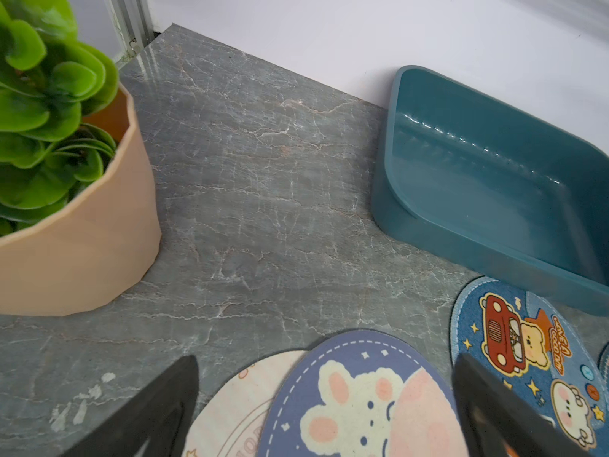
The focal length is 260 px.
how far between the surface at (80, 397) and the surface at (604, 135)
The straight-line distance between the surface at (80, 397) and the surface at (604, 135) is 68.8 centimetres.
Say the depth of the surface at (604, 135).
The surface at (604, 135) appears at a camera distance of 37.1 centimetres.
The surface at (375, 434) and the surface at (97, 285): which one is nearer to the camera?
Looking at the surface at (375, 434) and the surface at (97, 285), what sits nearer the lens is the surface at (97, 285).
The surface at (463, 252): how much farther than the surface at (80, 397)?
The offset in depth of the surface at (463, 252) relative to the surface at (80, 397) is 6.3 centimetres.
